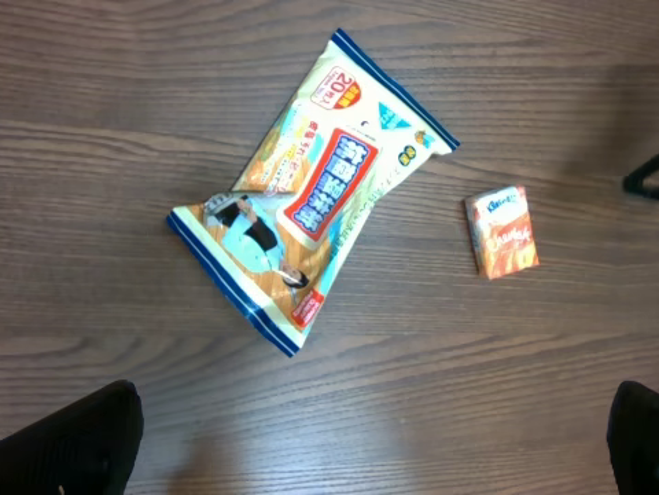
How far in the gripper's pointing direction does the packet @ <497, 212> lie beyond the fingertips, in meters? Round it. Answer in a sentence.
Measured along the approach axis, the fingertips are short of the packet @ <497, 212> by 0.31m.
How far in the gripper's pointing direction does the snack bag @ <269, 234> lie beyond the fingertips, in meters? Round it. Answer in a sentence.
Measured along the approach axis, the fingertips are short of the snack bag @ <269, 234> by 0.23m.
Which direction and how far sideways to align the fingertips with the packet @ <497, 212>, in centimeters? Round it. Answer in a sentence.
Seen from the wrist camera, the packet @ <497, 212> is offset from the fingertips by 12cm right.
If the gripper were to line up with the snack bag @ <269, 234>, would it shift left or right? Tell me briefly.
The snack bag @ <269, 234> is positioned to the gripper's left.
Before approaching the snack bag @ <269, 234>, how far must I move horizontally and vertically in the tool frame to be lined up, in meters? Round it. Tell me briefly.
The gripper should go 0.07m left and 0.06m down.
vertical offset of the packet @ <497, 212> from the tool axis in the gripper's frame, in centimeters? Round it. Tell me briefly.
Move the gripper 8cm down.
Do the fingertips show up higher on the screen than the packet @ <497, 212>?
No.
